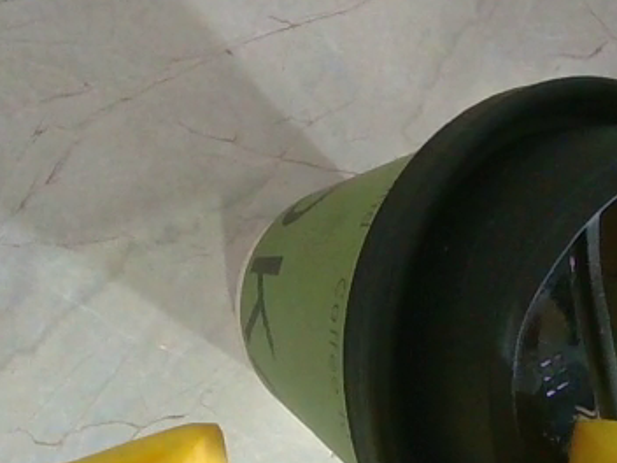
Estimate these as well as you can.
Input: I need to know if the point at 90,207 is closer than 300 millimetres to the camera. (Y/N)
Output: Y
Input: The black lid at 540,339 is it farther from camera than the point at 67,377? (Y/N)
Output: N
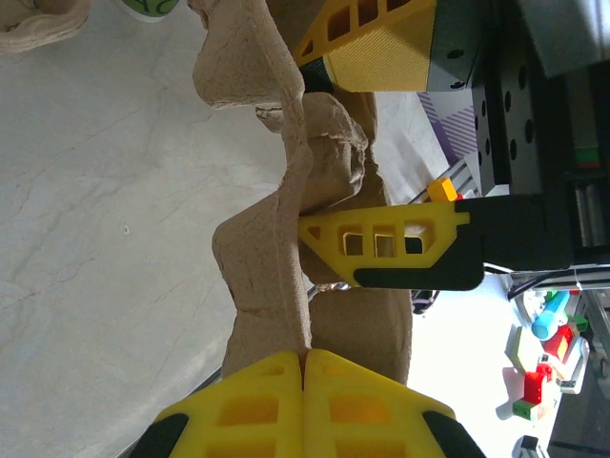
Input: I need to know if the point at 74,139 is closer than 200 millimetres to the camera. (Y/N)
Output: N
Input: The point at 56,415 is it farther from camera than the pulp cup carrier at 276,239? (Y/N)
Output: Y
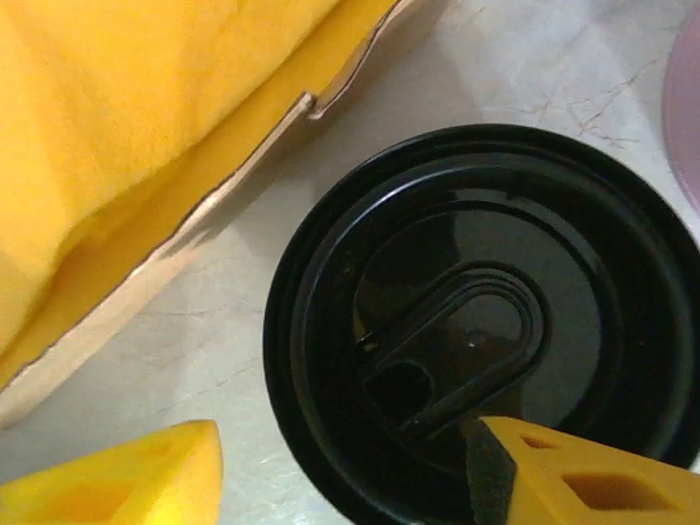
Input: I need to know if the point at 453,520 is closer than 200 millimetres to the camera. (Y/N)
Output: Y
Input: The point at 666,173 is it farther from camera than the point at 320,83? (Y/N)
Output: Y
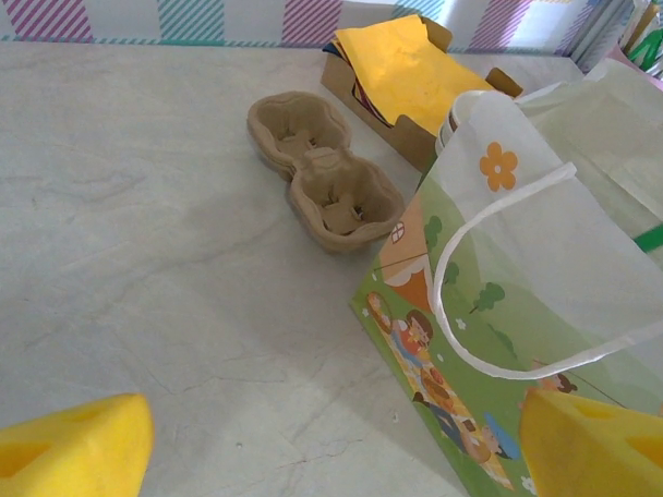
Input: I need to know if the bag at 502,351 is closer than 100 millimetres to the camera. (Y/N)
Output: N
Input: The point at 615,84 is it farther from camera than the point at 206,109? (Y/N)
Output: N
